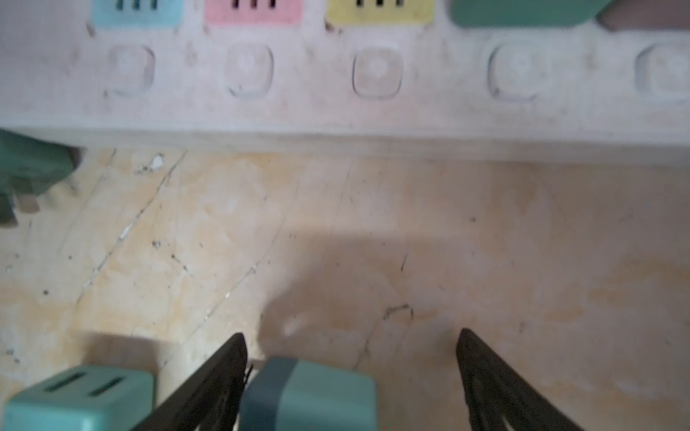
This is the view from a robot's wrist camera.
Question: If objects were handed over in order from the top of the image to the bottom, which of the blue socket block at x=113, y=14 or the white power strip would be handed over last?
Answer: The white power strip

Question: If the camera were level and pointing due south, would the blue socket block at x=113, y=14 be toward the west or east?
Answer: East

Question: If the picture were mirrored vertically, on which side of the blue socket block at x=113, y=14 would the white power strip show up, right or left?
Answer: Right

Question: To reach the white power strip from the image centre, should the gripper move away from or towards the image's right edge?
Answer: Towards

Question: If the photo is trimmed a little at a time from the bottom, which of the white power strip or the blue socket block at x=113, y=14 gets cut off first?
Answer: The white power strip

